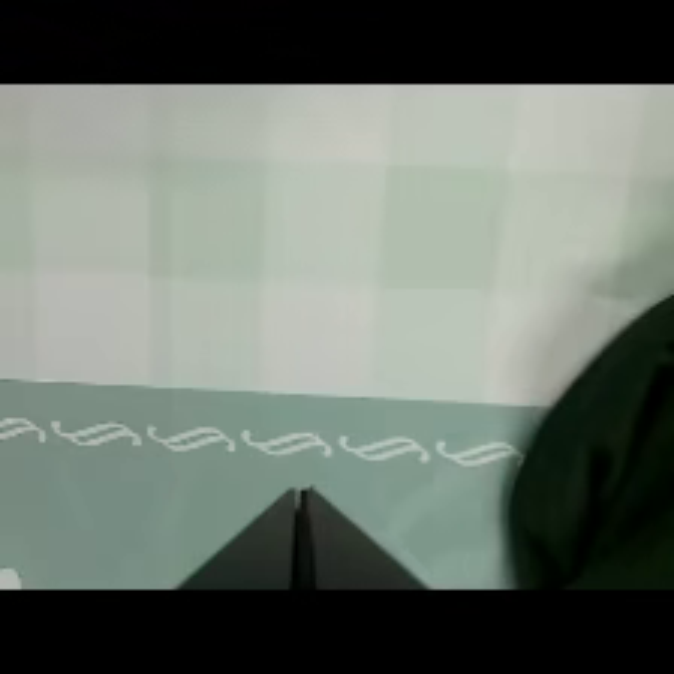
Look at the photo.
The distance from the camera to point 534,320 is 25 cm.
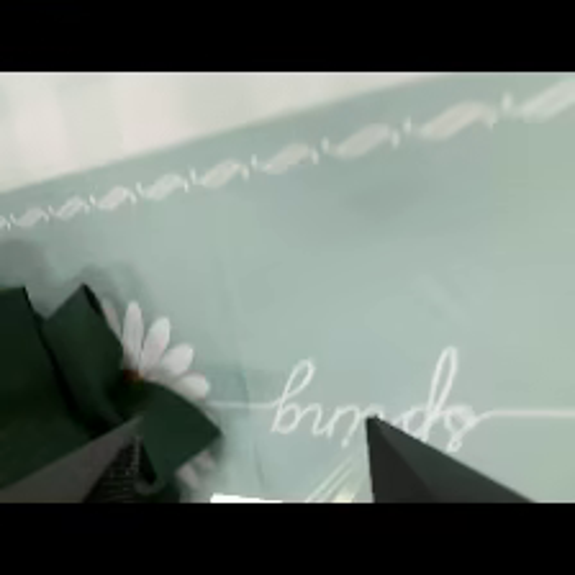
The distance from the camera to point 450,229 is 23 cm.
